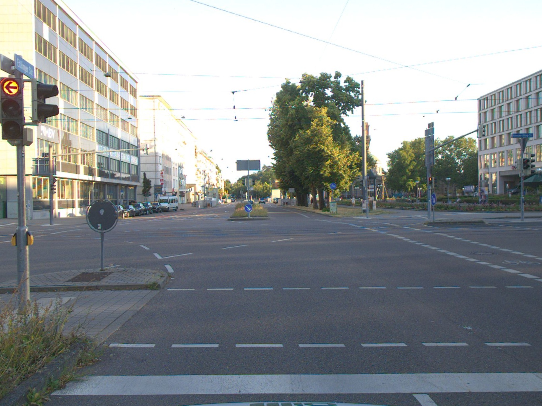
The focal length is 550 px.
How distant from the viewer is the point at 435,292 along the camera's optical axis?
949cm

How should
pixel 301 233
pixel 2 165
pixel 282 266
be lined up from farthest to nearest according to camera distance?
1. pixel 2 165
2. pixel 301 233
3. pixel 282 266

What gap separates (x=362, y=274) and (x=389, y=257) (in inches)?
130

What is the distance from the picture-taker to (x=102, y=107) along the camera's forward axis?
7655cm

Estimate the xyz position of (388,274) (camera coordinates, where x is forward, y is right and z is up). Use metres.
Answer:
(11.69, 2.50, -1.46)

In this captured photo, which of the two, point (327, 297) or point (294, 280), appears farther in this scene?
point (294, 280)

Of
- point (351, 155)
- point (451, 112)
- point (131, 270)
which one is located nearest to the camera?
point (131, 270)

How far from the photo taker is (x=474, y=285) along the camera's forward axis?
10324mm

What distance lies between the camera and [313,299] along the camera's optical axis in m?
8.78

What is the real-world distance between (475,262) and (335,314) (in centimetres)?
714

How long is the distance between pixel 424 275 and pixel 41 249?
1294cm

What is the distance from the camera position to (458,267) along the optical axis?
12.7m

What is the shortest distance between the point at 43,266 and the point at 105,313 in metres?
7.27

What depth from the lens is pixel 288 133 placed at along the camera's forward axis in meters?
69.6

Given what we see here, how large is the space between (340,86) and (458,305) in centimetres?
6202

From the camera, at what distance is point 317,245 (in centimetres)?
1813

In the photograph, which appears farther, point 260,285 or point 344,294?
point 260,285

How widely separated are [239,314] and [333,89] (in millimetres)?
60722

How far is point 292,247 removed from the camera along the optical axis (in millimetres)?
17666

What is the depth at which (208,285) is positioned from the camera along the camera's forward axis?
10.4 m

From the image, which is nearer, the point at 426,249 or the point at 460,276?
the point at 460,276

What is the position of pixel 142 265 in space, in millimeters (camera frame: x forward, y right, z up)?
(13626, -3221, -1489)

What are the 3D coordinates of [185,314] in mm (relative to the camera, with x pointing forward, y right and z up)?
(7684, -1206, -1489)
